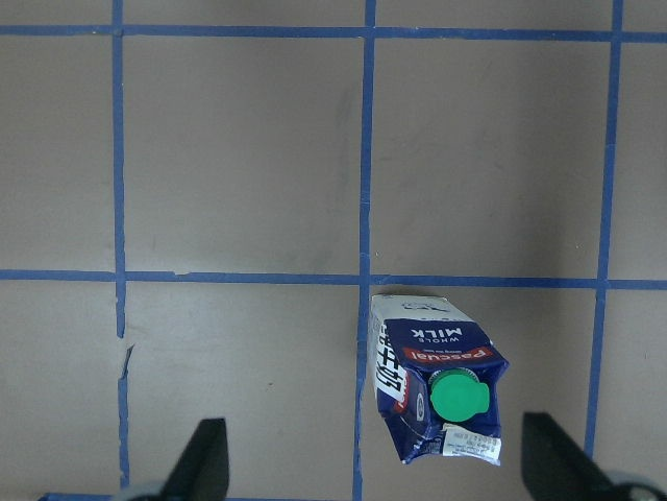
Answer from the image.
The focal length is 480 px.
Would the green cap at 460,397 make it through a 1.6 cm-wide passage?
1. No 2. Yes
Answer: 1
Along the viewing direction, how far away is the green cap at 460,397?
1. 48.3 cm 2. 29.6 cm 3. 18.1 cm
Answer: 2
